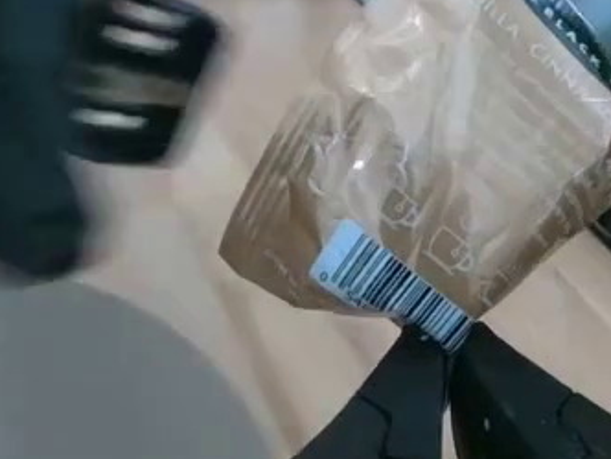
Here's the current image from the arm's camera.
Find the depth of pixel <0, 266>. 107 millimetres.
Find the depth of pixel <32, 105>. 125 millimetres.
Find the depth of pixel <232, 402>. 285 millimetres.
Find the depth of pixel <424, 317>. 90 millimetres.
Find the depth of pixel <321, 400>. 285 millimetres.
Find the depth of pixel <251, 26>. 523 millimetres.
